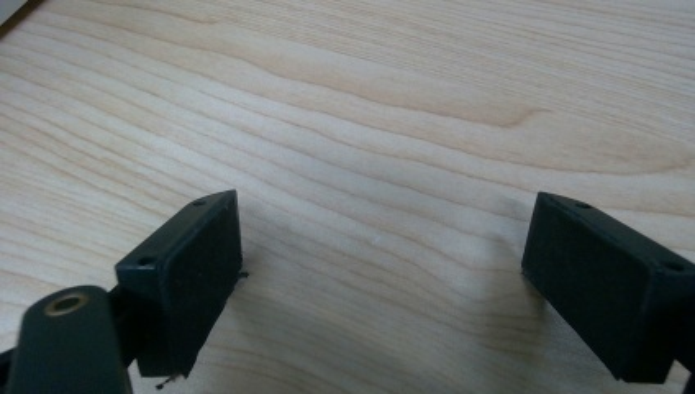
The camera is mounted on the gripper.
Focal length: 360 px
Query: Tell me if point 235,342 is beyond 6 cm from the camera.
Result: yes
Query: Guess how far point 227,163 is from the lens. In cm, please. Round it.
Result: approx. 12 cm
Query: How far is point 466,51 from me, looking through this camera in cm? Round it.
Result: approx. 14 cm
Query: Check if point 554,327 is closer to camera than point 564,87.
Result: yes
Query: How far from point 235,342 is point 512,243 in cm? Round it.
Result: approx. 8 cm
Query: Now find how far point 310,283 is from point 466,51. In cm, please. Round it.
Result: approx. 11 cm
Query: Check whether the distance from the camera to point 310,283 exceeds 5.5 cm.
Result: yes
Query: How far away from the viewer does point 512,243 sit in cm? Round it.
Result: approx. 10 cm
